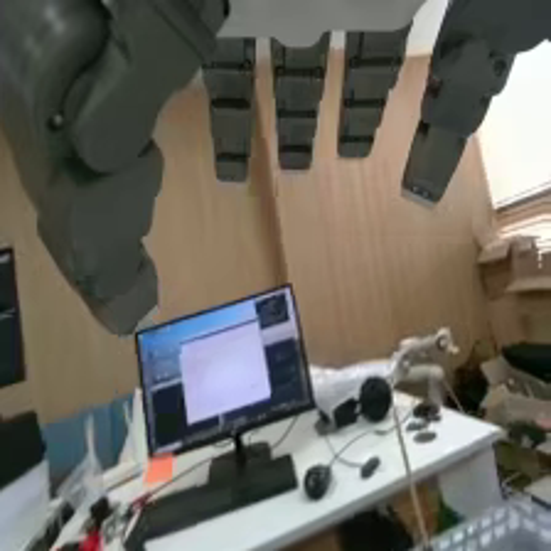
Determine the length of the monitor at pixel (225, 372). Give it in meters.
It's about 0.517 m long.
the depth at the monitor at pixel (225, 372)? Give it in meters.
1.091 m from the camera.
